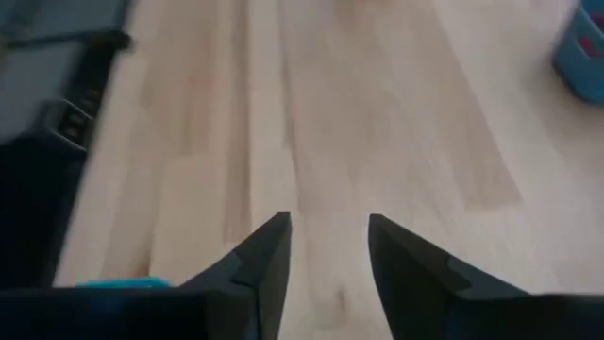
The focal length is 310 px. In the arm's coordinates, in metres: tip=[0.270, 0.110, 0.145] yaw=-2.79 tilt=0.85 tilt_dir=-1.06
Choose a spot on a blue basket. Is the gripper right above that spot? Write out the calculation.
Blue basket: pixel (579, 52)
Where the gripper would land: (348, 282)
Offset right in the picture ≈ 0.220 m
Offset up in the picture ≈ 0.190 m
Picture right, in the arm's axes = (cos(yaw), sin(yaw)) = (cos(-2.79), sin(-2.79)) = (-0.939, -0.344)
Picture up, in the arm's axes = (-sin(yaw), cos(yaw)) = (0.344, -0.939)
Move = offset right × picture right + offset up × picture up = 0.220 × (-0.939, -0.344) + 0.190 × (0.344, -0.939) = (-0.141, -0.254) m
Goal = tip + move = (0.270, 0.110) + (-0.141, -0.254) = (0.129, -0.144) m
Distance to move = √((-0.141)² + (-0.254)²) = 0.291 m
Lined up (within 0.02 m)? 0.291 ≥ 0.02, so no
